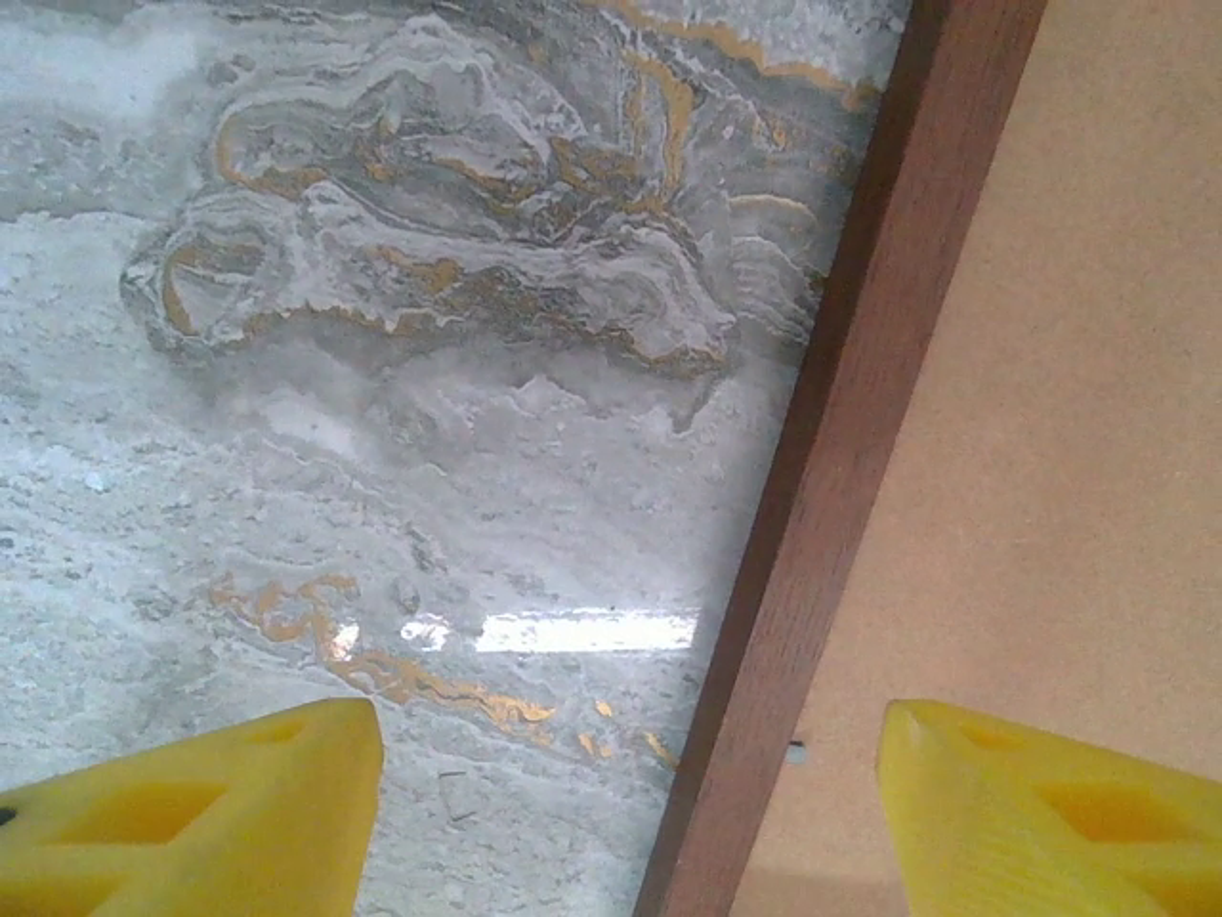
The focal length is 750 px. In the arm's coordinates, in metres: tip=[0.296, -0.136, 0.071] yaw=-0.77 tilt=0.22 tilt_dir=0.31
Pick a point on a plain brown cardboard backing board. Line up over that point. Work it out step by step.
Plain brown cardboard backing board: pixel (1037, 577)
Where the gripper would land: (599, 565)
Gap right in the picture ≈ 0.094 m
Gap up in the picture ≈ -0.008 m
Picture right, in the arm's axes = (cos(yaw), sin(yaw)) = (cos(-0.77), sin(-0.77)) = (0.718, -0.696)
Picture up, in the arm's axes = (-sin(yaw), cos(yaw)) = (0.696, 0.718)
Move = gap right × picture right + gap up × picture up = 0.094 × (0.718, -0.696) + (-0.008) × (0.696, 0.718) = (0.062, -0.071) m
Goal = tip + move = (0.296, -0.136) + (0.062, -0.071) = (0.358, -0.207) m
Length of the move = √(0.062² + (-0.071)²) = 0.094 m
Lined up to begin with (within 0.02 m)? 0.094 ≥ 0.02, so no
